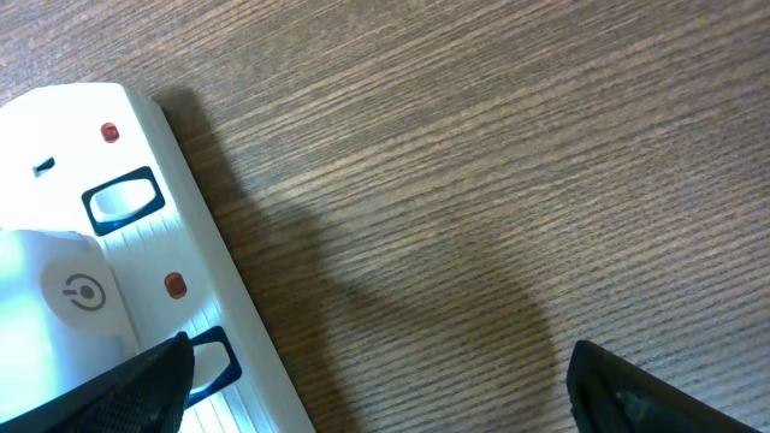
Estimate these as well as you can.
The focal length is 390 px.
Query: How far to go forward till I'm level with the red light located at <111, 134>, in centimeters?
Result: 4.6 cm
Query: In the image from the wrist camera, what shift lines the gripper up on the red light located at <111, 134>, in centimeters?
Result: Left 8.3 cm and up 4.4 cm
